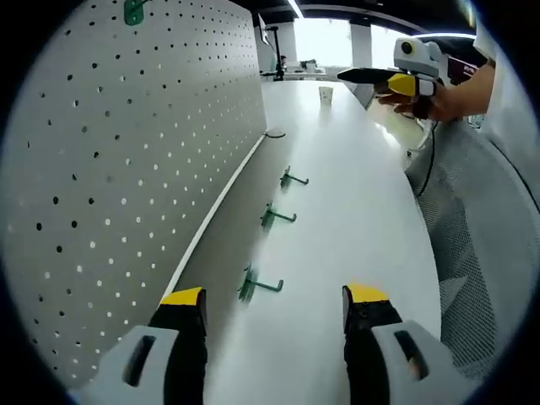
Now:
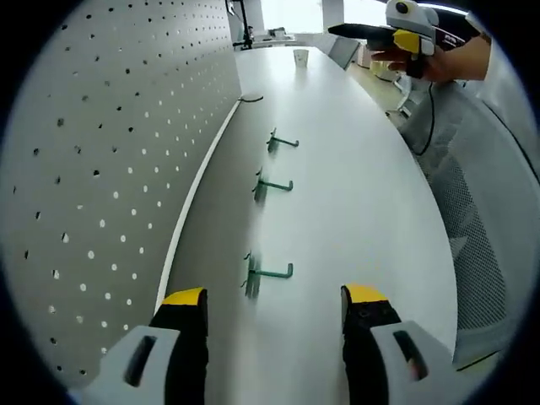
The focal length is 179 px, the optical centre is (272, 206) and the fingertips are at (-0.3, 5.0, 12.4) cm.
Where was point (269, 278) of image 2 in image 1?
[262, 288]
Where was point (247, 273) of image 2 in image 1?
[244, 281]
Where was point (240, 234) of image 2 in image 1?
[245, 251]
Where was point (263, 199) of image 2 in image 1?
[269, 227]
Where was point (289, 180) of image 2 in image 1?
[294, 213]
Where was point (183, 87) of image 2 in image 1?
[201, 112]
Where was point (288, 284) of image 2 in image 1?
[278, 296]
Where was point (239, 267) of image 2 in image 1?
[238, 275]
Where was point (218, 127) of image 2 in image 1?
[240, 160]
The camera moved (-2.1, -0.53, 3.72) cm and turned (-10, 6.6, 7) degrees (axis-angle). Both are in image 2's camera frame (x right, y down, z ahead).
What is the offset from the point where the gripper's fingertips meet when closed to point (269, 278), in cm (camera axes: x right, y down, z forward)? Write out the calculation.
In image 1: (262, 288)
Lens distortion: too large to triangulate
Depth by eye: about 15.9 cm
Right of the camera: about -0.3 cm
Down from the camera: about 6.8 cm
From the fingertips = (right, down, depth) - fingertips = (-0.3, 6.8, 15.9) - (-0.3, 5.0, 12.4) = (0.0, 1.8, 3.5) cm
Between the fingers? no
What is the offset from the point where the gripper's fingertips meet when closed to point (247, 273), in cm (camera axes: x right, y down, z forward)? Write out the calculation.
In image 1: (244, 281)
Lens distortion: too large to triangulate
Depth by eye: about 15.6 cm
Right of the camera: about -2.3 cm
Down from the camera: about 6.2 cm
From the fingertips = (right, down, depth) - fingertips = (-2.3, 6.2, 15.6) - (-0.3, 5.0, 12.4) = (-2.0, 1.2, 3.2) cm
Between the fingers? no
